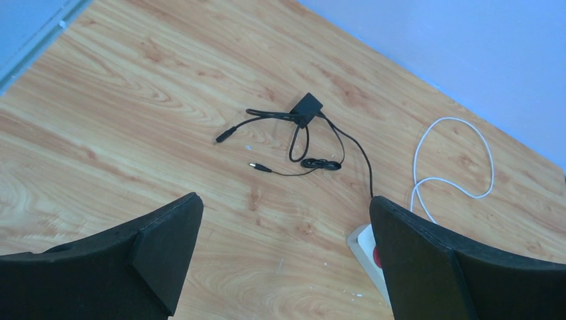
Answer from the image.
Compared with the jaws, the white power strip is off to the right.
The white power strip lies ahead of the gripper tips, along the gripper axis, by 10.4 cm.
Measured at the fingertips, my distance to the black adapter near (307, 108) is 33.6 cm.
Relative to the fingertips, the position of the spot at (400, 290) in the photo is lower.
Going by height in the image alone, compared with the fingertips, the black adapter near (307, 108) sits higher.
